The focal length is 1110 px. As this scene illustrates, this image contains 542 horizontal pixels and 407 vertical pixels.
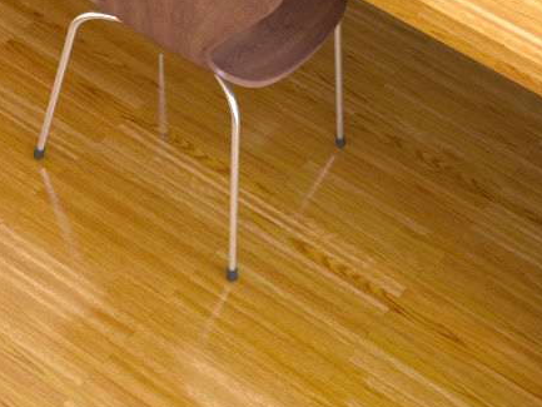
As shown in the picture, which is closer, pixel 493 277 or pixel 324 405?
pixel 324 405

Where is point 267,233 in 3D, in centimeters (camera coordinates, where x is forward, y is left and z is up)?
(191, 1, -5)

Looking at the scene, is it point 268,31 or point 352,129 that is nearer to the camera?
point 268,31

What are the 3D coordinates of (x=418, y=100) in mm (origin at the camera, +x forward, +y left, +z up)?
(2138, -285, 198)

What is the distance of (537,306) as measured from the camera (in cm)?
190

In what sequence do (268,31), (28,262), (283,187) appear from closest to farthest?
(268,31) → (28,262) → (283,187)

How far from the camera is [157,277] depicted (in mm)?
1833

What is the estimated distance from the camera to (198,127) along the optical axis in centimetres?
203

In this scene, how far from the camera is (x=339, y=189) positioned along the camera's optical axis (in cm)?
199

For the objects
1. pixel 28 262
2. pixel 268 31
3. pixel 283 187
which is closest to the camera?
pixel 268 31

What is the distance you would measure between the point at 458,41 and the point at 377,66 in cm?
75

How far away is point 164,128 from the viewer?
202cm

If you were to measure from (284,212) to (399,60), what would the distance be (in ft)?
1.49

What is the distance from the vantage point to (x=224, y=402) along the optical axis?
5.64ft

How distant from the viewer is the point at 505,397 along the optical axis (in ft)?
5.86

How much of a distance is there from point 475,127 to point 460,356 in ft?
1.65

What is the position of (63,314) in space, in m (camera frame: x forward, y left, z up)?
(1.77, 0.33, -0.18)

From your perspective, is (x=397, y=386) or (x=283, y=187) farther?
(x=283, y=187)

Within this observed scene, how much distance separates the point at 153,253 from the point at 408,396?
0.48m

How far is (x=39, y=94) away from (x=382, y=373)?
80cm

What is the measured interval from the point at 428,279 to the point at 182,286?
0.42 meters

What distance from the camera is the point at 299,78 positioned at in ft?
7.00

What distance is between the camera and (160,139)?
6.57 ft
